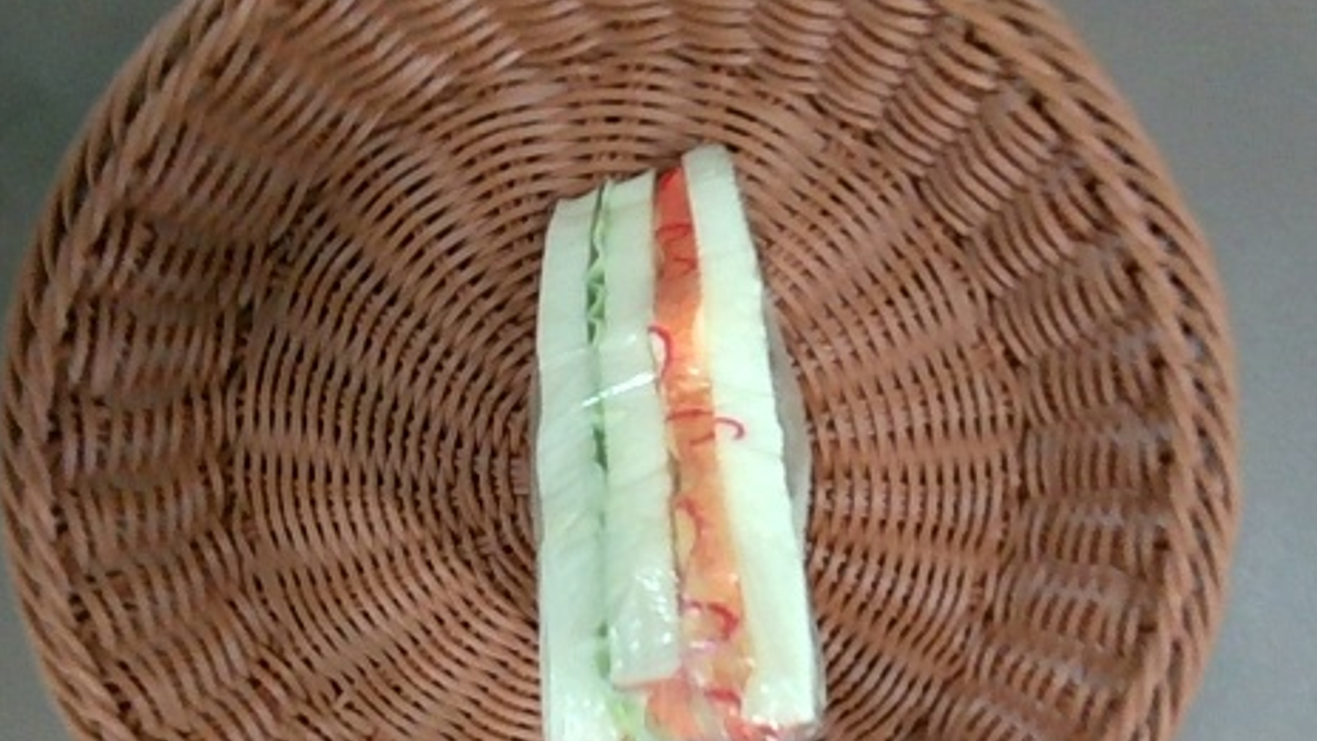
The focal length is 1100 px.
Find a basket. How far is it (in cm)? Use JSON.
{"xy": [271, 370], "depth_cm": 29.9}
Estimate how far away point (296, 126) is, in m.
0.28
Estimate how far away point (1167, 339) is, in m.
0.24
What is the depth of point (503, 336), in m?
0.30
